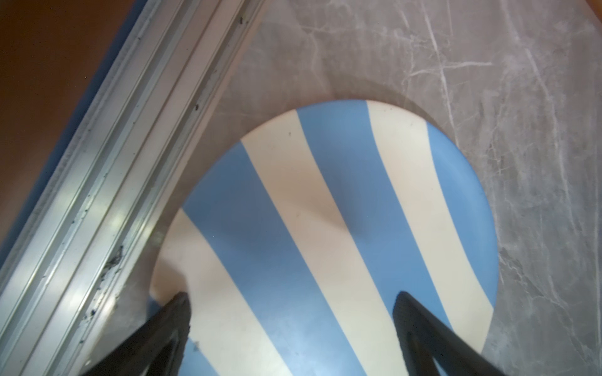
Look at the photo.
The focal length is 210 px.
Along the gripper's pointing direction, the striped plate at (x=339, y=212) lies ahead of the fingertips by 3.3 cm.
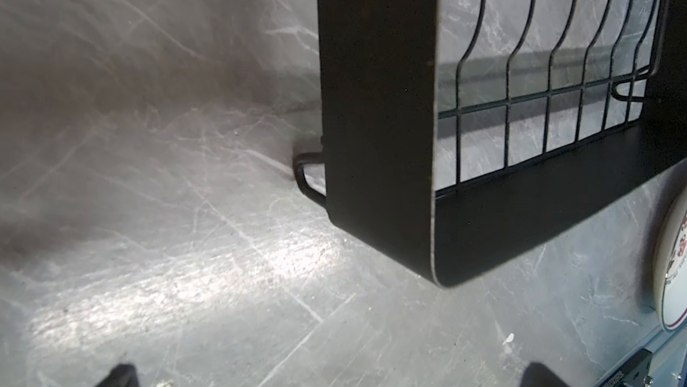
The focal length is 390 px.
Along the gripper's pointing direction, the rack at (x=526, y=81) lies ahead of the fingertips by 16.6 cm.
